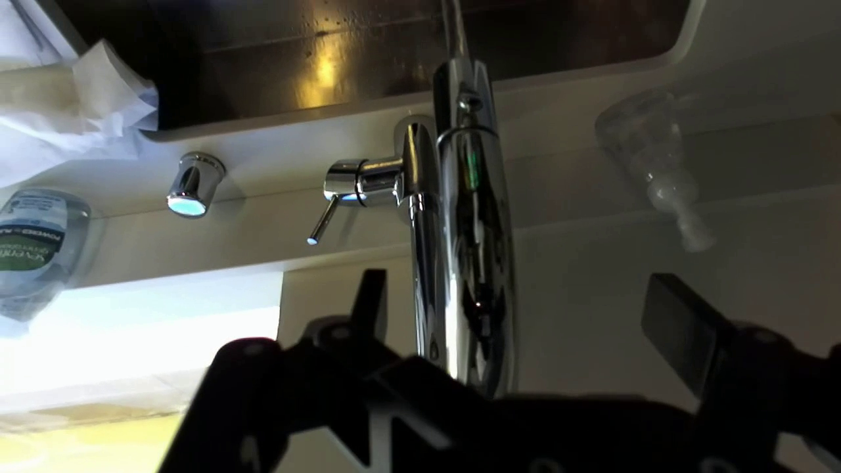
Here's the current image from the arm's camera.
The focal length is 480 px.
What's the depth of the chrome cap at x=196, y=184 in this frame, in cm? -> 51.1 centimetres
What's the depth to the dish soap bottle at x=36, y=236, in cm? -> 51.0 centimetres
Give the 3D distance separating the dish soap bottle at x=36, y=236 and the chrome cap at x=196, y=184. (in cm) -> 17.8 centimetres
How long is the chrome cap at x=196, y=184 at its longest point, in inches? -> 2.9 inches
